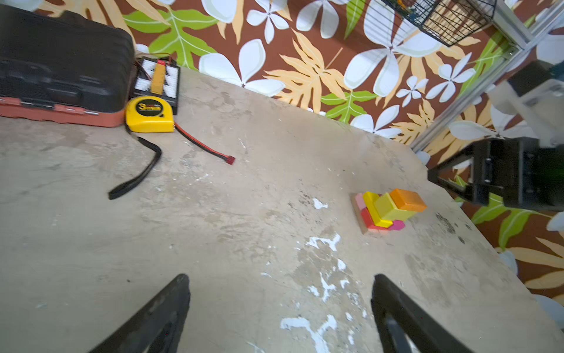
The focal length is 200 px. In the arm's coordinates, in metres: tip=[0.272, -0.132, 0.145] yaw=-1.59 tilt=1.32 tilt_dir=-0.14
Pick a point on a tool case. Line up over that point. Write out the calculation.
Tool case: pixel (67, 71)
Where the gripper would land: (217, 344)
Offset right in the picture ≈ -0.232 m
Offset up in the picture ≈ 0.210 m
Picture right, in the arm's axes = (cos(yaw), sin(yaw)) = (cos(-1.59), sin(-1.59)) = (-0.019, -1.000)
Picture up, in the arm's axes = (-sin(yaw), cos(yaw)) = (1.000, -0.019)
Move = offset right * picture right + offset up * picture up = -0.232 * (-0.019, -1.000) + 0.210 * (1.000, -0.019) = (0.214, 0.228) m
New position = tip + move = (0.272, -0.132) + (0.214, 0.228) = (0.486, 0.096) m
Length of the move = sqrt(0.214^2 + 0.228^2) = 0.313 m
Already lined up (within 0.02 m)? 0.313 >= 0.02, so no
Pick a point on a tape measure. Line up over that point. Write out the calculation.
Tape measure: pixel (149, 116)
Where the gripper would land: (217, 344)
Offset right in the picture ≈ -0.153 m
Offset up in the picture ≈ 0.226 m
Picture right, in the arm's axes = (cos(yaw), sin(yaw)) = (cos(-1.59), sin(-1.59)) = (-0.019, -1.000)
Picture up, in the arm's axes = (-sin(yaw), cos(yaw)) = (1.000, -0.019)
Move = offset right * picture right + offset up * picture up = -0.153 * (-0.019, -1.000) + 0.226 * (1.000, -0.019) = (0.229, 0.149) m
New position = tip + move = (0.272, -0.132) + (0.229, 0.149) = (0.501, 0.017) m
Length of the move = sqrt(0.229^2 + 0.149^2) = 0.273 m
Already lined up (within 0.02 m)? 0.273 >= 0.02, so no
